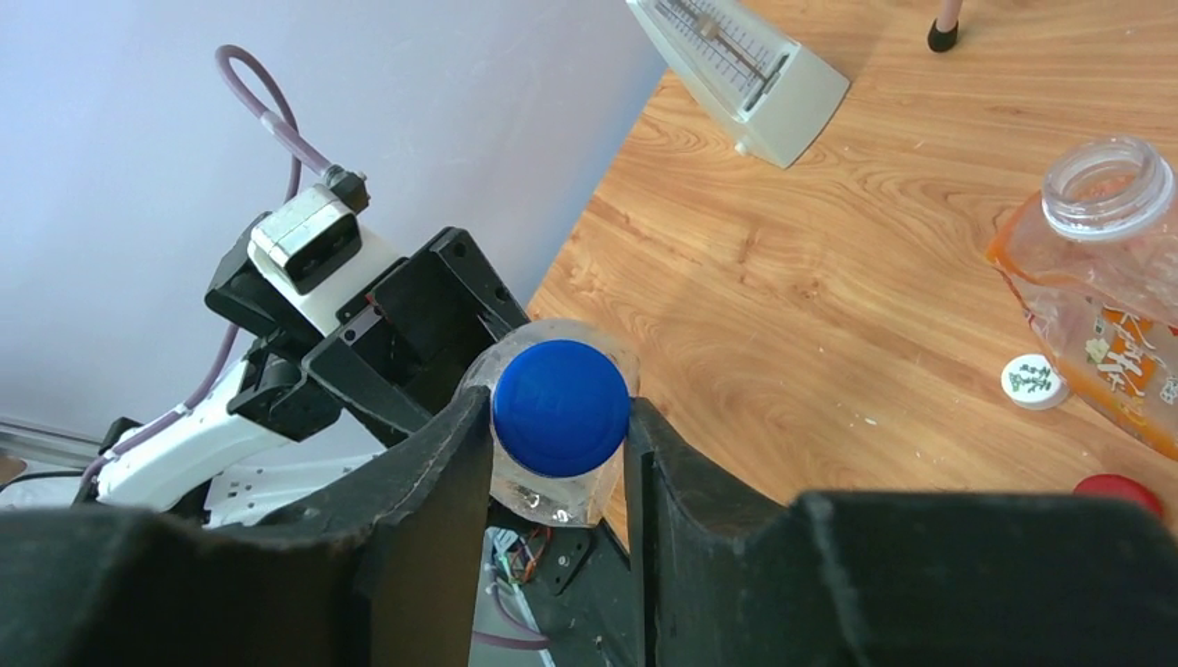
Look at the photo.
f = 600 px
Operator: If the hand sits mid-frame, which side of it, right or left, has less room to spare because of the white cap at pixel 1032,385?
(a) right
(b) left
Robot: (a) right
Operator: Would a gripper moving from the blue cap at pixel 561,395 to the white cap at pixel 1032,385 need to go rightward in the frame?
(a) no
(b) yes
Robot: (b) yes
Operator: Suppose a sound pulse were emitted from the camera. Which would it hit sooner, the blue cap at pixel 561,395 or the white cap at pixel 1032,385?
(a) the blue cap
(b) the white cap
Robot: (a) the blue cap
